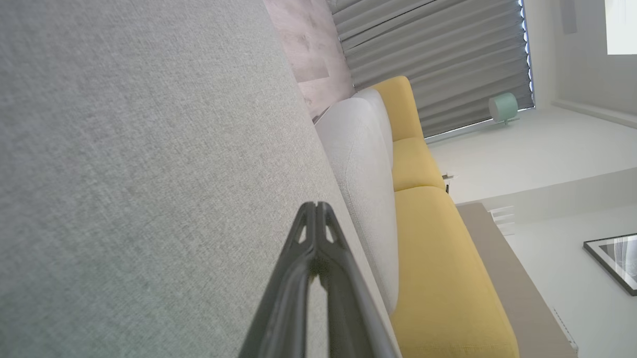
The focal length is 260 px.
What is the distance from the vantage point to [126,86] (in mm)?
124

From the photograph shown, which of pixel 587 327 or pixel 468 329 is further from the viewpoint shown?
pixel 587 327

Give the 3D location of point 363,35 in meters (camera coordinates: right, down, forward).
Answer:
(0.565, -1.822, 3.282)

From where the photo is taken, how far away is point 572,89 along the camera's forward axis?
2.720 m

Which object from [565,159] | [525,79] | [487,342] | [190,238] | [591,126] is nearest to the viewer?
[190,238]

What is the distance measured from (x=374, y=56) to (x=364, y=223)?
10.569 ft

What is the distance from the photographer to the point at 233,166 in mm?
178

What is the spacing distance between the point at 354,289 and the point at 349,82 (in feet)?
11.326

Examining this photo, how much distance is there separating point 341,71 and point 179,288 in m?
3.059

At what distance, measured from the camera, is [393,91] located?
2715 millimetres

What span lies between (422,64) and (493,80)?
89.2 cm

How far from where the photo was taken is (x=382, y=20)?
3.171m

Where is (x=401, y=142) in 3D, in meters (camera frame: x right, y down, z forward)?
(0.848, -0.369, 2.644)

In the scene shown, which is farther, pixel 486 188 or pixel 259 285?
pixel 486 188

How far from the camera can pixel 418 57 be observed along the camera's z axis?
10.635ft

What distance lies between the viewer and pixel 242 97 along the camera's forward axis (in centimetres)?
21.3

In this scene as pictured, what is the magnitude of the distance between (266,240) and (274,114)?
0.429 feet

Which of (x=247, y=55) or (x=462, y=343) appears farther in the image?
(x=462, y=343)

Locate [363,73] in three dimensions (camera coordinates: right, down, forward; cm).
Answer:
(59.5, -140.2, 345.8)

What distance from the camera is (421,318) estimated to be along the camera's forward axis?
2.699ft

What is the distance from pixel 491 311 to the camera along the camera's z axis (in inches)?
31.25

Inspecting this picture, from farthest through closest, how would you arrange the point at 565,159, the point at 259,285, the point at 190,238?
the point at 565,159 → the point at 259,285 → the point at 190,238

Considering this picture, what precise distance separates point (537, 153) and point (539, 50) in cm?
157.9
